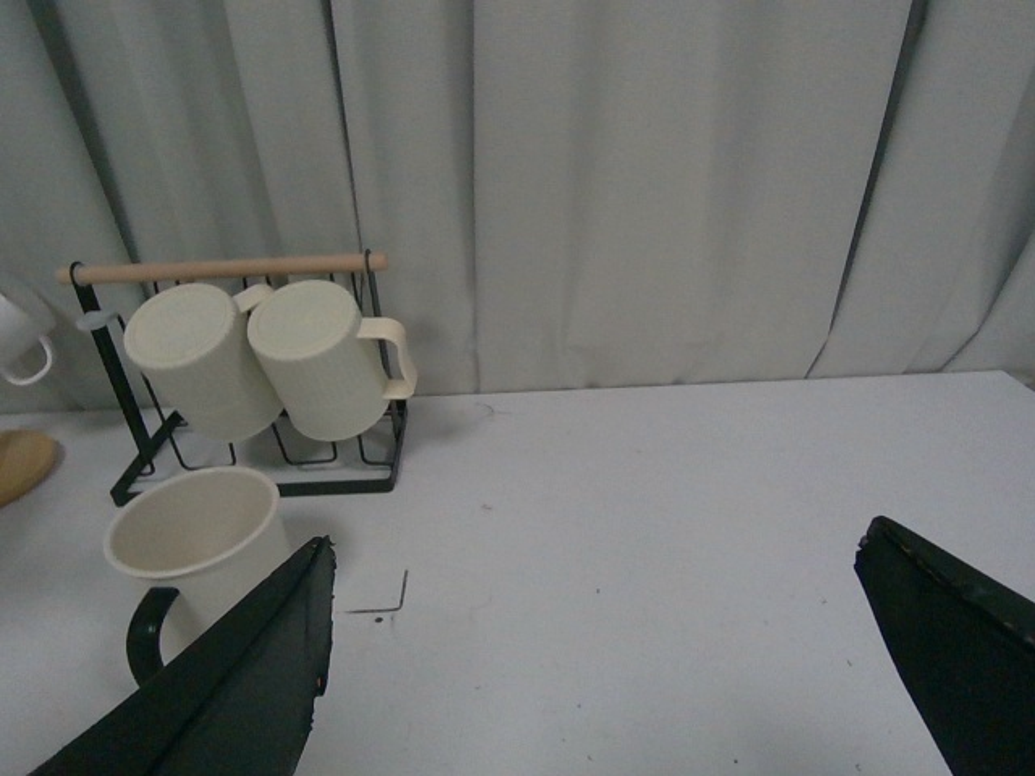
How wide does the hand have to open to take the cup at <311, 338>? Roughly is fine. Answer in a sentence.
The span of the cup at <311, 338> from edge to edge is 94 millimeters.
What's the depth to the cup at <311, 338>? Roughly is fine. Answer in a sentence.
In this image, the depth of the cup at <311, 338> is roughly 428 millimeters.
